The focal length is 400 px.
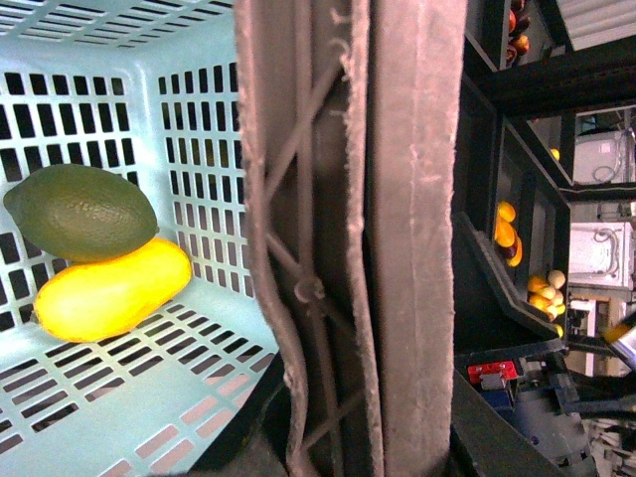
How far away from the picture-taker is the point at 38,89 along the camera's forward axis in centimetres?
25.9

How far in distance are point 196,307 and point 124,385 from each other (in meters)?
0.09

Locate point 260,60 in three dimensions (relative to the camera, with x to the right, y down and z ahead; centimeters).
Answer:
(-1.0, -3.1, 6.8)

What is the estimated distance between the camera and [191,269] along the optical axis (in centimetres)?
33.4

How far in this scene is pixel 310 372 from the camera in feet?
0.24

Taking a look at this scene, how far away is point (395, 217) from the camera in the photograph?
0.07 metres

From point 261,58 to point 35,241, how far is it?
0.23m

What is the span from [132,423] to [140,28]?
0.23 m

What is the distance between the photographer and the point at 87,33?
0.784 ft

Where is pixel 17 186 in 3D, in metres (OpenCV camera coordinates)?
(-0.181, -0.035, 0.237)

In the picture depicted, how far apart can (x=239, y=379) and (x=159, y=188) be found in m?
0.17

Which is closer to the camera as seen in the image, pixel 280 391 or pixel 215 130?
pixel 280 391

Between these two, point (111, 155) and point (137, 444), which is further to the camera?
point (111, 155)

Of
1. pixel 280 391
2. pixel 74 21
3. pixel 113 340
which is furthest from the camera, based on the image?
pixel 113 340

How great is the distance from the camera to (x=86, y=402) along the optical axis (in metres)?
0.24

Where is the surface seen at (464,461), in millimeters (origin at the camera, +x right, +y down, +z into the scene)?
(24, 36, 65)

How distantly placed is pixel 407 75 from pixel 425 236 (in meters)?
0.03

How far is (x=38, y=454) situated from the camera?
0.680 feet

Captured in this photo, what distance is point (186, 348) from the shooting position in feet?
0.96

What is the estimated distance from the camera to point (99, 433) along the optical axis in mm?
222

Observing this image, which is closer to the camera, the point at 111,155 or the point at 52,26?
the point at 52,26

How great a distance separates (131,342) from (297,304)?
0.25 meters

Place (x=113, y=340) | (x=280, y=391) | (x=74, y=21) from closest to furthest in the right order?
(x=280, y=391) < (x=74, y=21) < (x=113, y=340)
